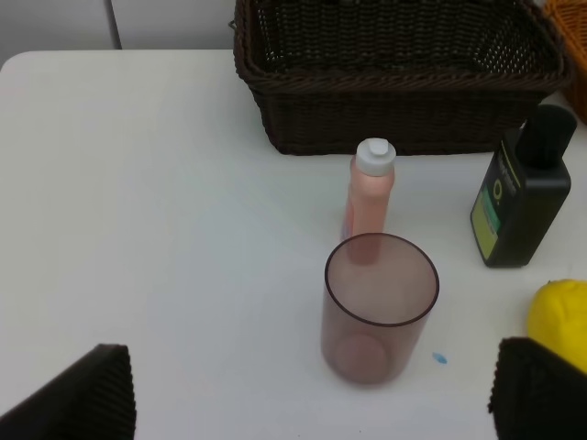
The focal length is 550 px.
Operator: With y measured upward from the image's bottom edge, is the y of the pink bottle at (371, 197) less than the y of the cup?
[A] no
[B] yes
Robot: [A] no
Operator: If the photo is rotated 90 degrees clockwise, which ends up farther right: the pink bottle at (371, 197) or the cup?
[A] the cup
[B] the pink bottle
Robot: [B] the pink bottle
